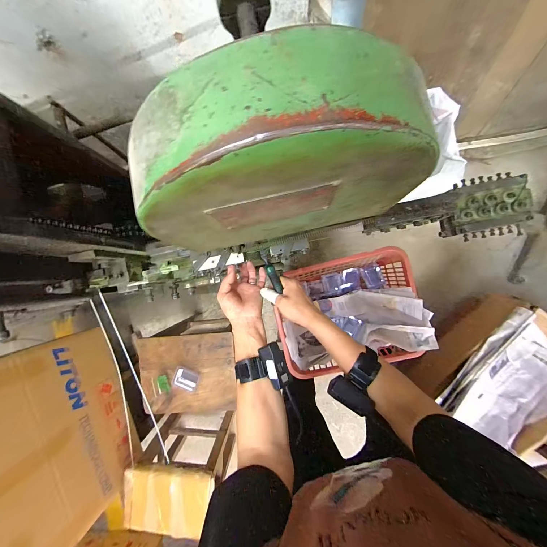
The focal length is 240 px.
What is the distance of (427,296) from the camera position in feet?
4.048

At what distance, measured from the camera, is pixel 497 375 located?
1.007 metres

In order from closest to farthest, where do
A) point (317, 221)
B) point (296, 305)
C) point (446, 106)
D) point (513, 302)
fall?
point (317, 221), point (296, 305), point (446, 106), point (513, 302)

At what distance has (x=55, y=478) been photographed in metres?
0.717

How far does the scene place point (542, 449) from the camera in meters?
1.105

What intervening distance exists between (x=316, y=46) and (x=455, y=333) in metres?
1.224

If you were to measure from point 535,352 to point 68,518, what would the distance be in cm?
185.3

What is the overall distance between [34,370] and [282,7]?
52.37 inches

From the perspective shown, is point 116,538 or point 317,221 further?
point 116,538

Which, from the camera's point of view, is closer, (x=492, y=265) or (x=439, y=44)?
(x=439, y=44)

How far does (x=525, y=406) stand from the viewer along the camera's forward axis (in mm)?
966

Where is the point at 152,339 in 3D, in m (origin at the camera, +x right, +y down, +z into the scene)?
(-0.405, 0.221, 0.792)

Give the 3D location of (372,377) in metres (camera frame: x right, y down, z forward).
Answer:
(0.156, 0.163, 0.372)

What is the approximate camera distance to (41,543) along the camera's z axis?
64.8cm

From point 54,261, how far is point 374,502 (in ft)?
2.194

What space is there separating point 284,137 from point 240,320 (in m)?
0.333

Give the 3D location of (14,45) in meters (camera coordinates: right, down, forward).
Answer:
(-0.667, -0.588, 0.610)

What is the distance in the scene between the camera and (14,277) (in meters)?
0.368

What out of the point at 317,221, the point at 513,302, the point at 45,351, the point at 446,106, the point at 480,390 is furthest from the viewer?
the point at 480,390

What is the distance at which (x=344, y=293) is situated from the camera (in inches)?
35.93

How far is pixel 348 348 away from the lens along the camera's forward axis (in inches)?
15.69

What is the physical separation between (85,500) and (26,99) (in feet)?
4.251
